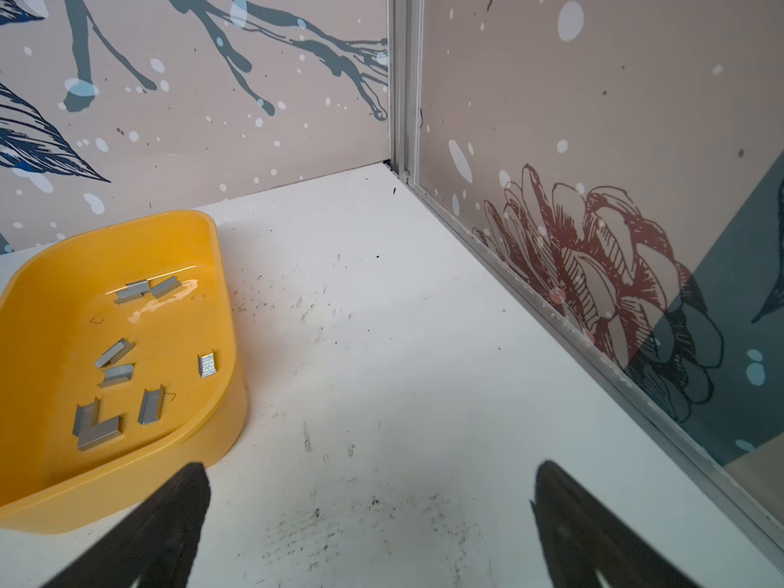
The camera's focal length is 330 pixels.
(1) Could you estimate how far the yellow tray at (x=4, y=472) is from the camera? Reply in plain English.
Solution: The depth of the yellow tray is 20.2 centimeters.
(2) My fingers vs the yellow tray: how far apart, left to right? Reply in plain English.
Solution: The TCP must translate sideways to align with the yellow tray, by 22.2 centimeters to the left.
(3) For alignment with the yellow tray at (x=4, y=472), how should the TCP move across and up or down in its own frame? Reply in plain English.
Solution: In the gripper's own frame, pointing the fingers straight at the yellow tray at (x=4, y=472) calls for a shift of 22.2 centimeters to the left and 9.8 centimeters down.
